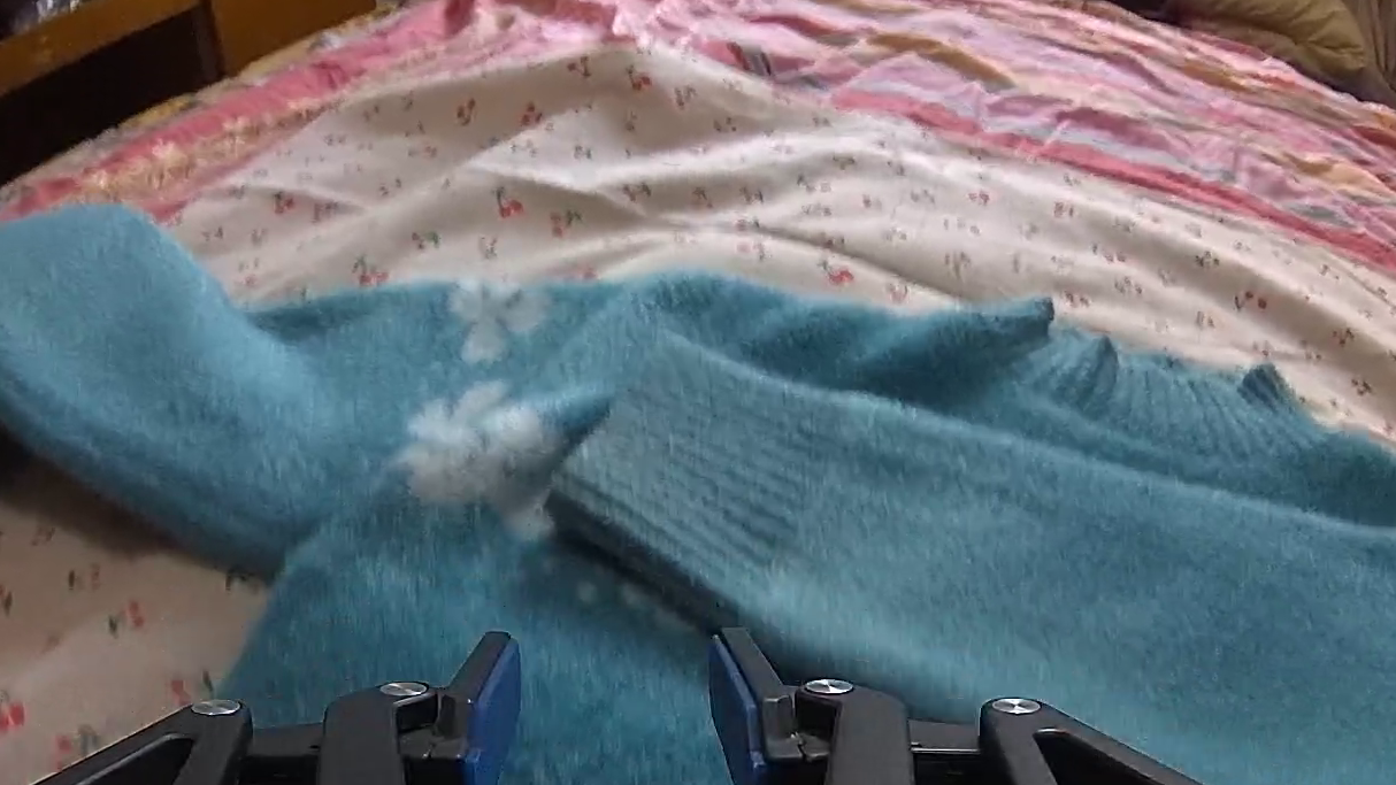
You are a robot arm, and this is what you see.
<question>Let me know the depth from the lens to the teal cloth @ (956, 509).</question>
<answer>225 millimetres</answer>
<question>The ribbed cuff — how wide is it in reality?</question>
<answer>61 millimetres</answer>
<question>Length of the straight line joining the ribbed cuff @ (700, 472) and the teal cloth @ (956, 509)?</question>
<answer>73 millimetres</answer>
